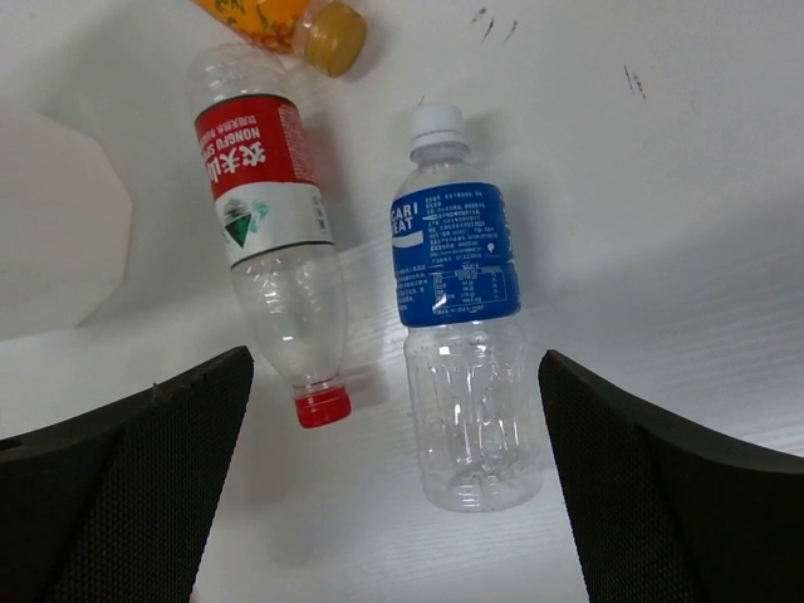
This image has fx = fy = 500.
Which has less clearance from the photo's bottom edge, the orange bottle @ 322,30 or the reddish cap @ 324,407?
the reddish cap
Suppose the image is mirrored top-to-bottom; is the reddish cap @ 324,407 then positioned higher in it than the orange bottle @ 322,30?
yes
